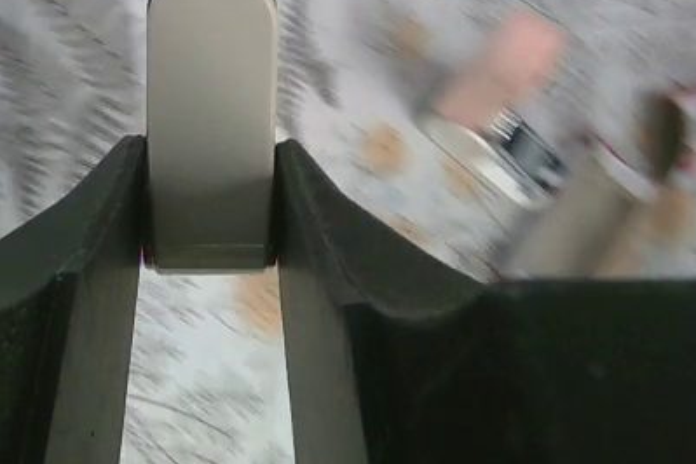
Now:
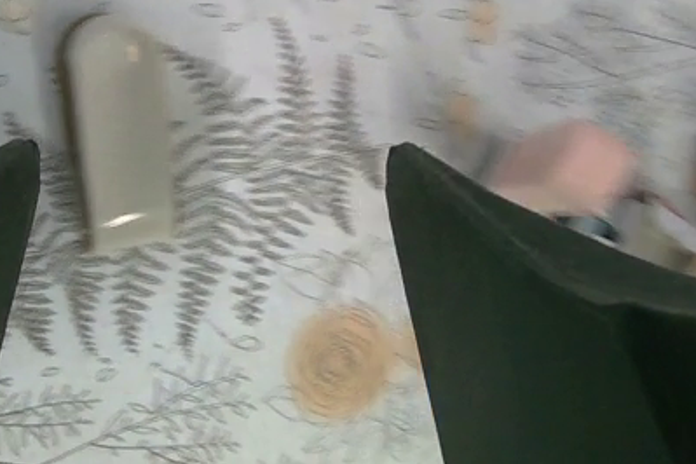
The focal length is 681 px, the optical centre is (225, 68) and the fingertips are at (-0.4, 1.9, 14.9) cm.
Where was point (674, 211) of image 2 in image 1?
[617, 156]
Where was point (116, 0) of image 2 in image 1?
out of view
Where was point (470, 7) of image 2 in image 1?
out of view
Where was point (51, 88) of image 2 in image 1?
out of view
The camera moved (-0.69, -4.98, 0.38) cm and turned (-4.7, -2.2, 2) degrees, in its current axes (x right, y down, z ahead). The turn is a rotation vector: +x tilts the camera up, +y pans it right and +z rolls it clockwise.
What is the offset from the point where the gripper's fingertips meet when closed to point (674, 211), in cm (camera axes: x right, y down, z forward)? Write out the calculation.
Same point in image 1: (617, 156)
Lens distortion: small
Corrected for the turn = (617, 156) rotated by (4.7, 2.2, -2) degrees = (652, 87)
Disparity in y = 87 − 211 = -124 px
Pixels from centre = 87 − 68 = 19 px
Depth = (focal length × move down − pixels from centre × move ahead) / disparity = (681 × (-4.98) − 19 × 0.38) / (-124) = (-3391.38 − 7.22) / (-124) = -3398.6 / (-124) = 27.4 cm
Right of the camera ≈ 18.3 cm
Down from the camera ≈ 5.9 cm
From the fingertips = (right, down, depth) − fingertips = (18.3, 5.9, 27.4) − (-0.4, 1.9, 14.9) = (18.7, 4.0, 12.5) cm
Between the fingers? no
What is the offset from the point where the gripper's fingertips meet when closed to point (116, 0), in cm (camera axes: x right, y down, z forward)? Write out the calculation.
Same point in image 1: out of view, so can't triangulate
Depth ≈ 20.4 cm
Right of the camera = (x − centre x) × depth / focal length = (116 − 225) × 20.4 / 681 = -3.3 cm
Down from the camera = (y − centre y) × depth / focal length = (0 − 68) × 20.4 / 681 = -2.0 cm
From the fingertips = (right, down, depth) − fingertips = (-3.3, -2.0, 20.4) − (-0.4, 1.9, 14.9) = (-2.9, -3.9, 5.5) cm
Between the fingers? no
